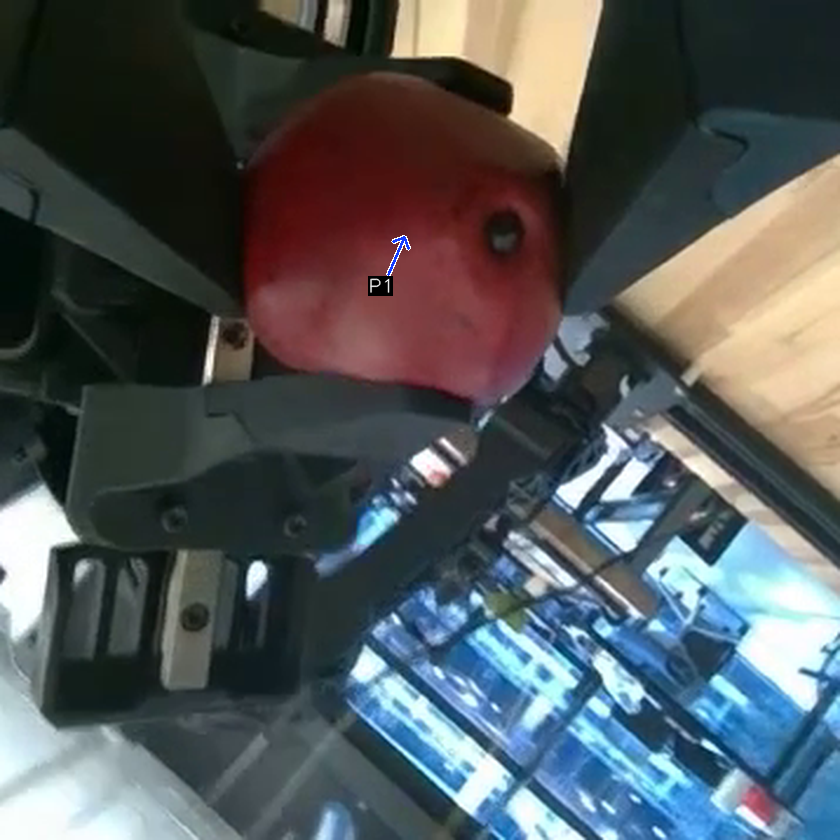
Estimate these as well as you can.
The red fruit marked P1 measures 4.0 cm across.
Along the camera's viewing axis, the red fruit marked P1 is 9.0 cm out.
